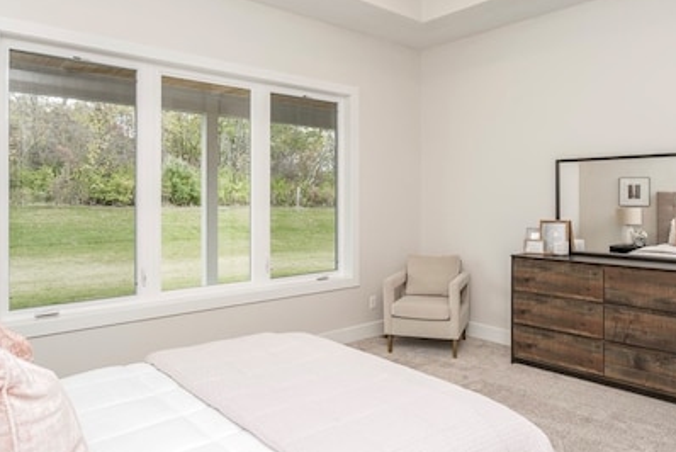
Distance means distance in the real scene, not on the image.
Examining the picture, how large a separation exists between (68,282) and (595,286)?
3.35 meters

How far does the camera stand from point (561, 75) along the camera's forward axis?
13.1 ft

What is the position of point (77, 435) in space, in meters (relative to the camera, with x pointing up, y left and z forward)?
(-0.50, 0.62, 1.41)

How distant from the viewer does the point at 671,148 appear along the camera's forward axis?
3.39m

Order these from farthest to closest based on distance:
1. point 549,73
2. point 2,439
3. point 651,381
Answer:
point 549,73, point 651,381, point 2,439

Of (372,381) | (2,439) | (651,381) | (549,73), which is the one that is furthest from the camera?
(549,73)

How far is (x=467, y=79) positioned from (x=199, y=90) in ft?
7.65

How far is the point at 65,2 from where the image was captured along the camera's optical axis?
10.7ft

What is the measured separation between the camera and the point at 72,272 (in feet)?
11.6

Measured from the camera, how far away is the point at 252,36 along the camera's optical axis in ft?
13.2

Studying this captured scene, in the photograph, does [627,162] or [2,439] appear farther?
[627,162]

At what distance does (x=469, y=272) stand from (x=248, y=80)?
2.53 meters

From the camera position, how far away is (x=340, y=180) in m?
4.72

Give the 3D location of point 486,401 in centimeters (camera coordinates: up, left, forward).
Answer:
(-60, -52, 185)

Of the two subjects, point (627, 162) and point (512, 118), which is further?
point (512, 118)

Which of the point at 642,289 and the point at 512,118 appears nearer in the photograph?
the point at 642,289

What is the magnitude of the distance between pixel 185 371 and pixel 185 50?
92.5 inches

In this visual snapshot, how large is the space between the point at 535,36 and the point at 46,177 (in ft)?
11.9

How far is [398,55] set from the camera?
16.2 feet

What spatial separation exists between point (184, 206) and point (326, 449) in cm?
274

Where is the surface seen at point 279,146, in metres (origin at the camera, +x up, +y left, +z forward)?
(0.65, 0.46, 4.40)

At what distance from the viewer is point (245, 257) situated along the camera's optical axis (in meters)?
4.25

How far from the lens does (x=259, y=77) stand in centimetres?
407
